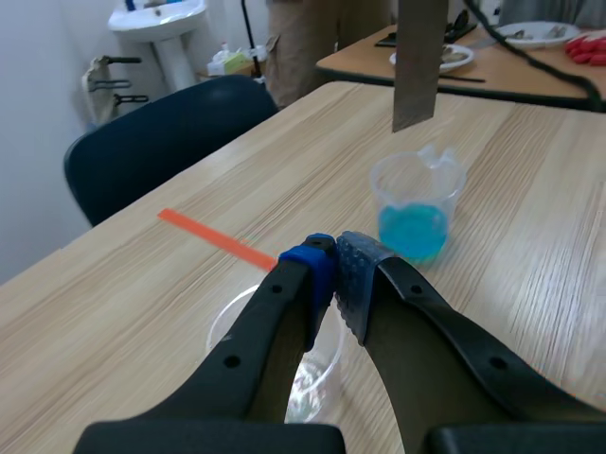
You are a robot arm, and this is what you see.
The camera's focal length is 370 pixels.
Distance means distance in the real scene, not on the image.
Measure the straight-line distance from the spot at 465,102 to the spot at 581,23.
About 22.2 inches.
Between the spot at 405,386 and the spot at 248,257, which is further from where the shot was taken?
It's the spot at 248,257.
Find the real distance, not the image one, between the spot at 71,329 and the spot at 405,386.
Roughly 16.5 inches.
